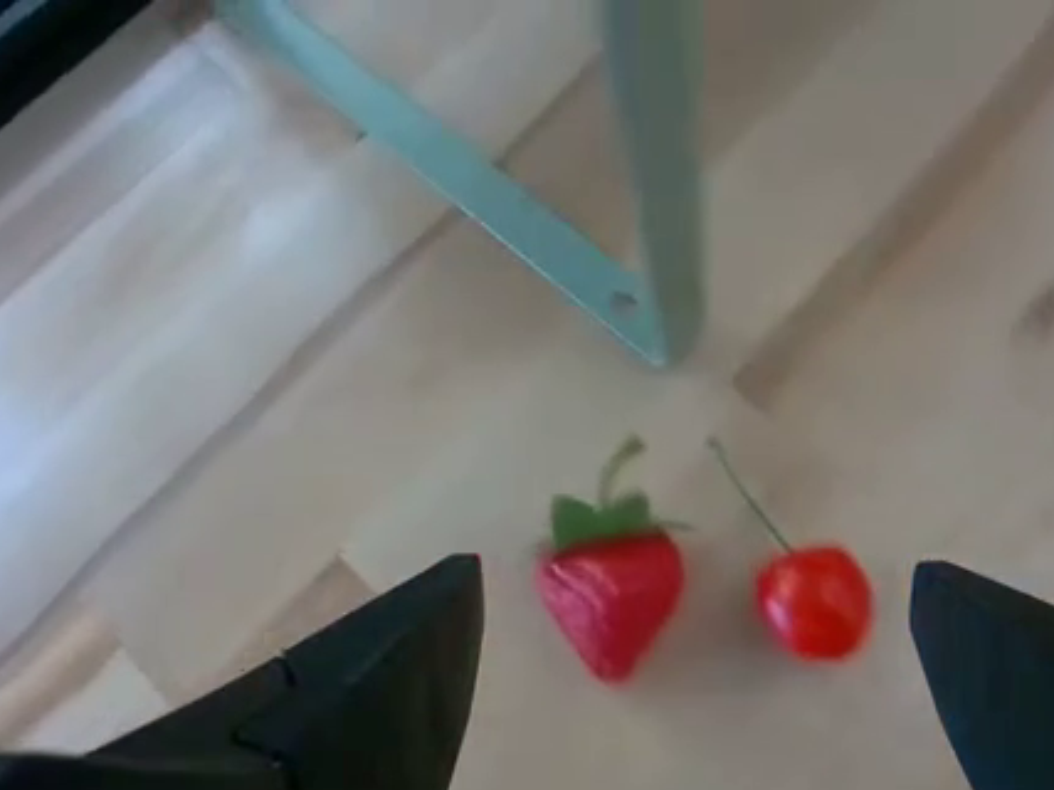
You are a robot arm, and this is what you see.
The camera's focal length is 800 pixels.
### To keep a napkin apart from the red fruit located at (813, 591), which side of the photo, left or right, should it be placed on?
left

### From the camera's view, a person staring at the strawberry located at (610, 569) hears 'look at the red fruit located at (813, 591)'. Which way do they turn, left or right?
right

